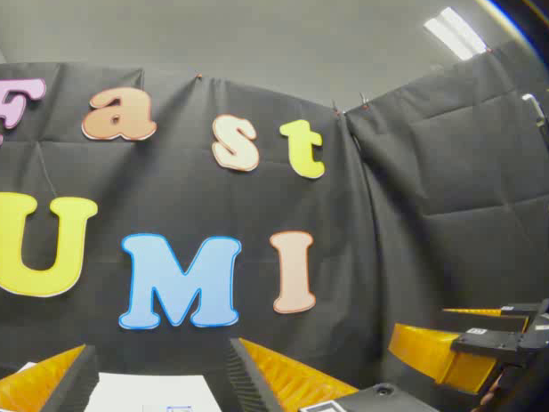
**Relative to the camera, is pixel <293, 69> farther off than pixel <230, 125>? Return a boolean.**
true

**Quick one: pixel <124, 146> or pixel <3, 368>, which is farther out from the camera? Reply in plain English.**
I think pixel <124, 146>.

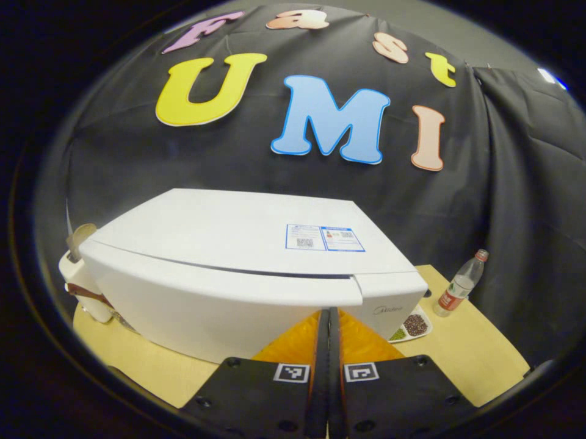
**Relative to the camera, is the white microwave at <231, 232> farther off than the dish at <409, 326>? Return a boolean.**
false

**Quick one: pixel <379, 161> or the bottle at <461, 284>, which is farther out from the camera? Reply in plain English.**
I think pixel <379, 161>.

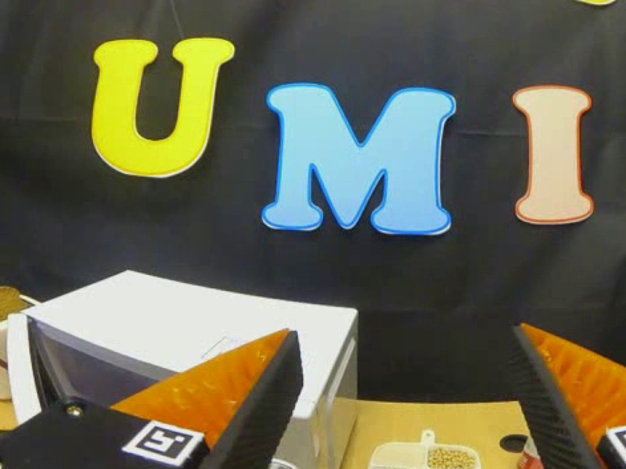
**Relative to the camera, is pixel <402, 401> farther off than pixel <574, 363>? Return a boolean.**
true

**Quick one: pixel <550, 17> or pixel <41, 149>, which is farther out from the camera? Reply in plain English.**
I think pixel <41, 149>.

